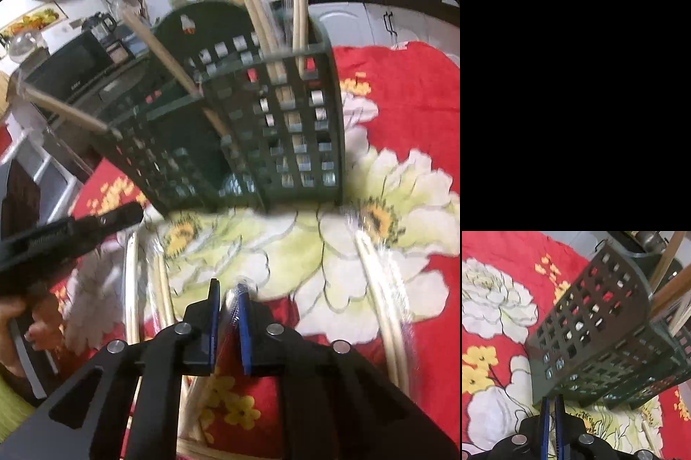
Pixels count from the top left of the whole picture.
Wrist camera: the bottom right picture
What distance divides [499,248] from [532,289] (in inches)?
3.61

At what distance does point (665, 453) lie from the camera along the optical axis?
25.4cm

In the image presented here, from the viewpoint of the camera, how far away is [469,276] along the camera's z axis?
0.164 metres

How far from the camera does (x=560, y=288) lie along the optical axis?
0.281 metres

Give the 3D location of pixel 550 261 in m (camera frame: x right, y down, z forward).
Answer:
(-0.043, -0.154, 0.318)

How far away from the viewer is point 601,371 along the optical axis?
5.34 inches

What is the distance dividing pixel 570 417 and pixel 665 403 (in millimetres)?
317

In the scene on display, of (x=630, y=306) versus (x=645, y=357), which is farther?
(x=645, y=357)

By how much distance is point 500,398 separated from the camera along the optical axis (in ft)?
0.405

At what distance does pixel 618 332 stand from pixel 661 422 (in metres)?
0.270

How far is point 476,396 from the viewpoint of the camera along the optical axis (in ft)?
0.365

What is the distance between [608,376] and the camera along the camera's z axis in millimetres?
147

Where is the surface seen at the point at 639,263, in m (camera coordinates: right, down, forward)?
(0.058, -0.073, 0.149)

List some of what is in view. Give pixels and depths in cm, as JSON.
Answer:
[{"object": "dark green perforated utensil basket", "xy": [604, 341], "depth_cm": 11.0}]

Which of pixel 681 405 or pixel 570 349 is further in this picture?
pixel 681 405

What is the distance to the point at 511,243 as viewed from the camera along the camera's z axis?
0.880 feet

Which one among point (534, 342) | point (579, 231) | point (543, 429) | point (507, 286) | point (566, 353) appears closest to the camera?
point (543, 429)

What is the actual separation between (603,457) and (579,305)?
0.101 metres
